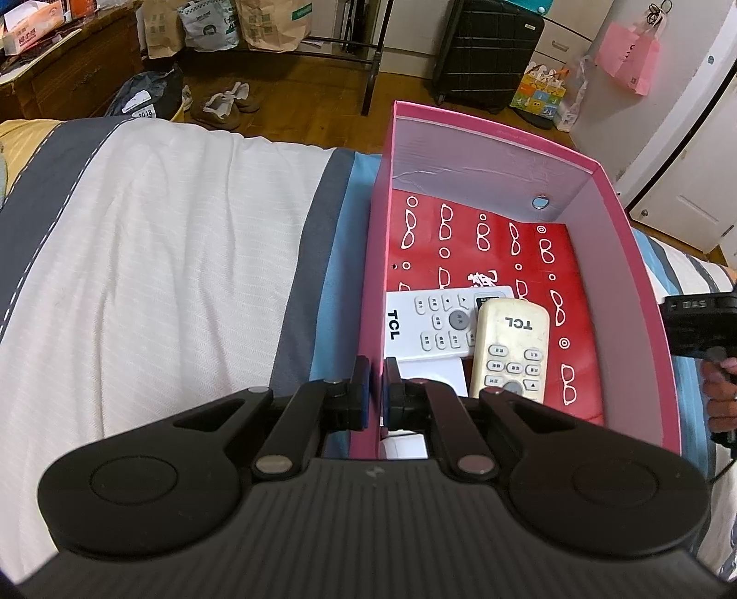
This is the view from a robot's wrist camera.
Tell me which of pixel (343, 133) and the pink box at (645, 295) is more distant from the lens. pixel (343, 133)
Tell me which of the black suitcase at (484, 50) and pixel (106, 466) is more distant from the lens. black suitcase at (484, 50)
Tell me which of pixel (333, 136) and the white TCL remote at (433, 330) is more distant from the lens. pixel (333, 136)
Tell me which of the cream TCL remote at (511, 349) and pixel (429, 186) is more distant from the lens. pixel (429, 186)
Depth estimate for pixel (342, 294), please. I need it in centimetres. 27.4
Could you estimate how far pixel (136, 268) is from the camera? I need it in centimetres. 24.6
